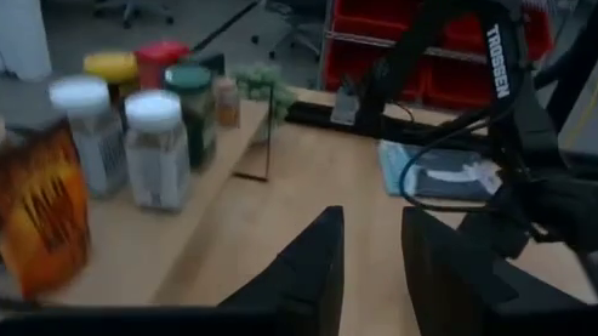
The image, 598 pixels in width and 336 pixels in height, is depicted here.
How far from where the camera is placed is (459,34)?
6.549ft

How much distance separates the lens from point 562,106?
70.9 cm

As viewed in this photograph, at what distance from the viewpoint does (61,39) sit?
2.927 m

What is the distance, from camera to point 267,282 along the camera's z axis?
0.220 ft

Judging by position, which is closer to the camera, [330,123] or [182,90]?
[182,90]

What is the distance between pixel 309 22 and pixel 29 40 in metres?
2.000

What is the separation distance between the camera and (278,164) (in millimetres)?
719

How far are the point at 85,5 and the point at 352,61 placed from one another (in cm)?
281.1

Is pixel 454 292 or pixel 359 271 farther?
pixel 359 271

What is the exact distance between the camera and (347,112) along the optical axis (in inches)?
34.16

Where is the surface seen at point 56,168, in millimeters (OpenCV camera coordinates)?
(-163, 0, 281)

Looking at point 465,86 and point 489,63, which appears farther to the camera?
point 465,86

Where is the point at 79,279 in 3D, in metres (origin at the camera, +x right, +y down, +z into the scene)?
(-0.168, 0.086, 0.321)

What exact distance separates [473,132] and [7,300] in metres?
0.842

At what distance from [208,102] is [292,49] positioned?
3056mm

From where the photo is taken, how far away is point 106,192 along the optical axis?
1.283 feet

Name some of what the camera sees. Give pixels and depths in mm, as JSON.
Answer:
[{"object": "orange bag", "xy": [20, 201], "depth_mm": 262}]

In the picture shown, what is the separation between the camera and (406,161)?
740mm
